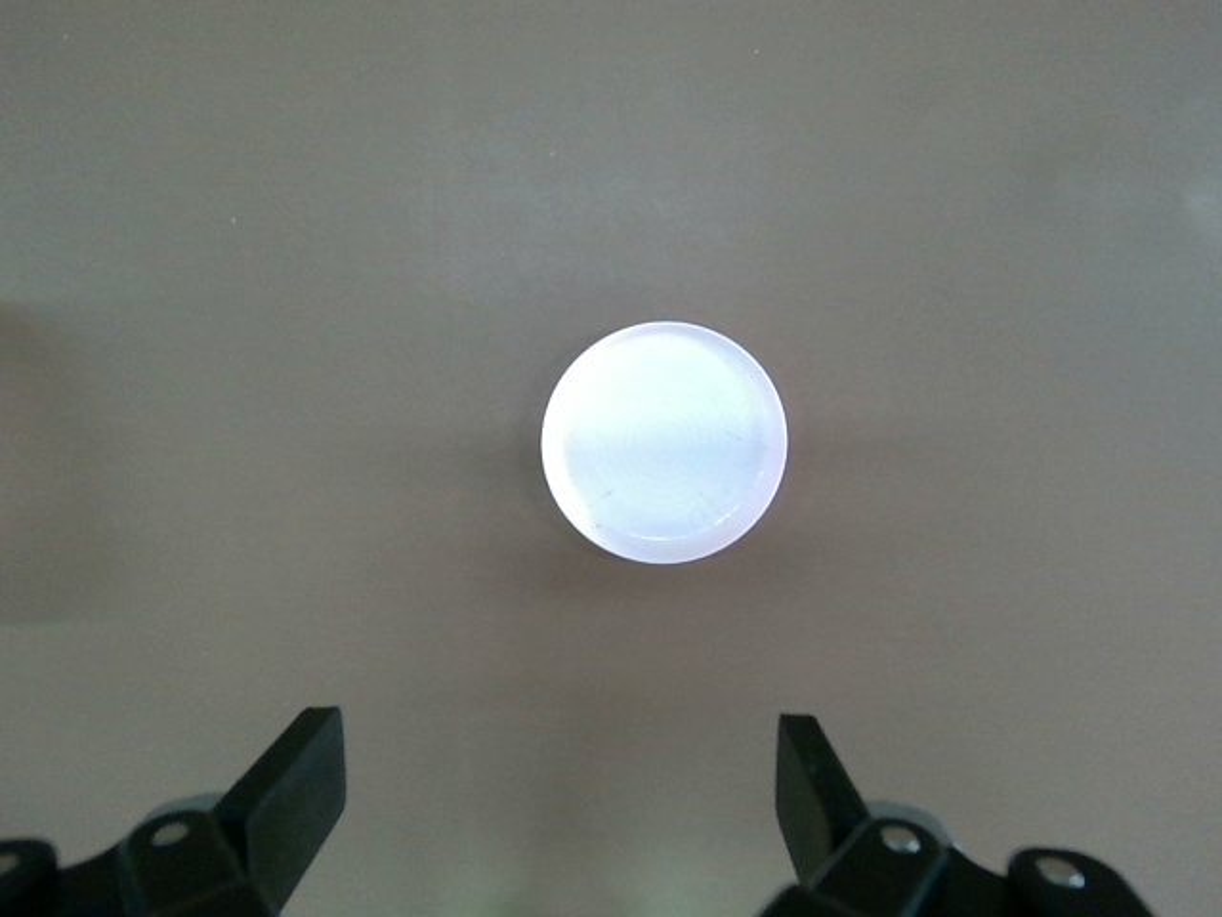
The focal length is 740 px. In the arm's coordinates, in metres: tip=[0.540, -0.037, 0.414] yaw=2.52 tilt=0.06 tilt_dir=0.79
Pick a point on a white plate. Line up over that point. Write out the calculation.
White plate: at (663, 421)
Where the gripper would land: (600, 448)
Gap right in the picture ≈ 0.048 m
Gap up in the picture ≈ 0.020 m
Picture right, in the arm's axes = (cos(yaw), sin(yaw)) = (cos(2.52), sin(2.52)) = (-0.813, 0.582)
Picture up, in the arm's axes = (-sin(yaw), cos(yaw)) = (-0.582, -0.813)
Move = gap right × picture right + gap up × picture up = 0.048 × (-0.813, 0.582) + 0.020 × (-0.582, -0.813) = (-0.051, 0.012) m
Target = tip + move = (0.540, -0.037) + (-0.051, 0.012) = (0.489, -0.025) m
Length of the move = √((-0.051)² + 0.012²) = 0.052 m
Lined up before moving (within 0.02 m)? 0.052 ≥ 0.02, so no
